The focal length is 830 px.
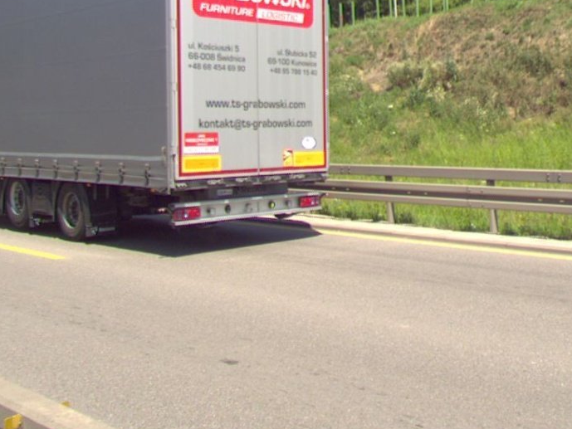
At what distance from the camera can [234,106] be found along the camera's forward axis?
9003mm

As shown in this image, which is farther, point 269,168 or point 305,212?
point 305,212

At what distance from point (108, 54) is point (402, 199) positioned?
4.58m

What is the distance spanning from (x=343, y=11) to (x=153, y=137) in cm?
279

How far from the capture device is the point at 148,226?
11.1 metres

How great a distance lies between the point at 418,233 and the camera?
1167 cm

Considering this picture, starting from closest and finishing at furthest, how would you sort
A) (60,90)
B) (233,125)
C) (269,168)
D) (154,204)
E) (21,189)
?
(233,125), (269,168), (154,204), (60,90), (21,189)

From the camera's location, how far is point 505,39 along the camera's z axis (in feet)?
89.6

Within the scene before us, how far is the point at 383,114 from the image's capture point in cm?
1091

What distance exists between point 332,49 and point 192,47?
1.71m

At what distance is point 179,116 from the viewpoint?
9998 millimetres

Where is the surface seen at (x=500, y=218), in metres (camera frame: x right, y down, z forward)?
(3.55, 0.09, 13.50)

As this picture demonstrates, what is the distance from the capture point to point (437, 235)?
11.4 metres

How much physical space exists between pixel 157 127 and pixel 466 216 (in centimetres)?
601

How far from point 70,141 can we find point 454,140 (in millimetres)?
14177

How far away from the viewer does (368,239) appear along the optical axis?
1164cm

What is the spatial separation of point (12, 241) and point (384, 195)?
5483mm

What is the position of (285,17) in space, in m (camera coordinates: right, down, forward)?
(-0.01, -2.22, 9.56)

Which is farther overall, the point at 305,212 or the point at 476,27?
the point at 476,27

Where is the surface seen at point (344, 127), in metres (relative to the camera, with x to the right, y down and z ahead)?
(0.73, -1.06, 10.34)

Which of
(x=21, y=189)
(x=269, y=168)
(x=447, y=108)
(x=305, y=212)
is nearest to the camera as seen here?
(x=269, y=168)

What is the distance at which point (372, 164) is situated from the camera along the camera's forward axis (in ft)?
35.2

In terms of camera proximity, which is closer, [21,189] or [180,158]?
[180,158]
